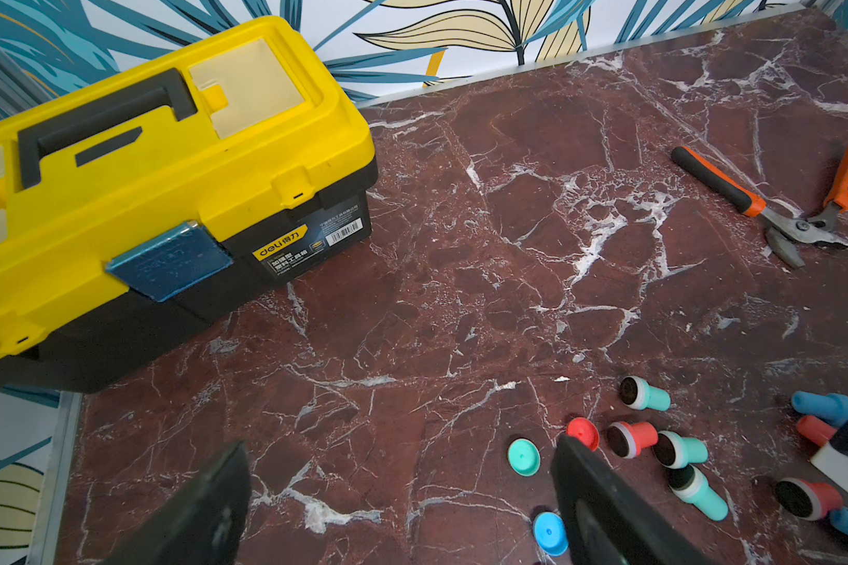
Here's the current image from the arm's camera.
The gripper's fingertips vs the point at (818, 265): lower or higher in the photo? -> The gripper's fingertips are lower in the photo.
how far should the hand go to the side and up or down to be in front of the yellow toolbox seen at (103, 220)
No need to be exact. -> Needs 194mm to the left and 4mm up to point at the yellow toolbox.
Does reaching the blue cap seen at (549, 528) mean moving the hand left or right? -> It's right for the blue cap seen at (549, 528).
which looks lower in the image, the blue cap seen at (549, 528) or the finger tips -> In the image, the blue cap seen at (549, 528) appears lower than the finger tips.
